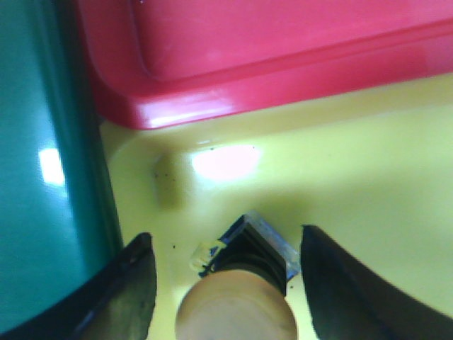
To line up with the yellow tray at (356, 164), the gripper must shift right.
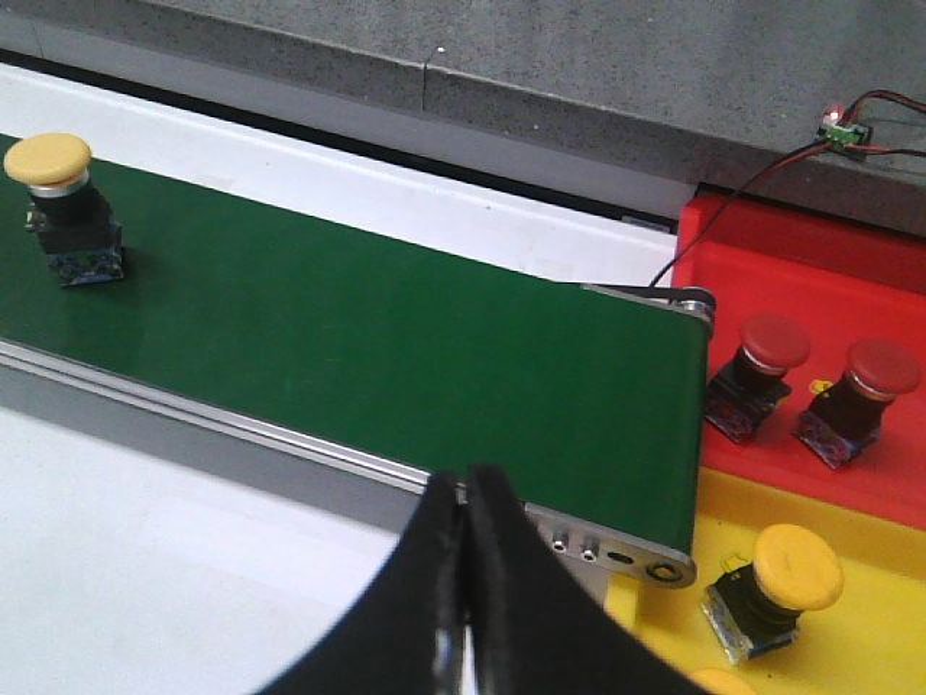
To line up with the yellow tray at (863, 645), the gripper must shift right.
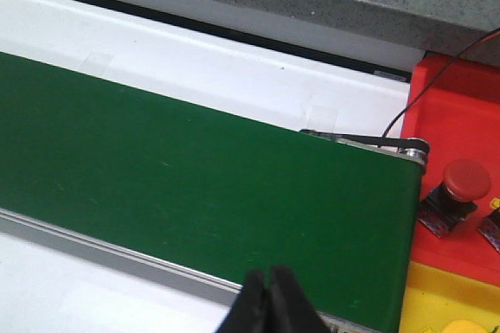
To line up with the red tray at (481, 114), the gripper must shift right.
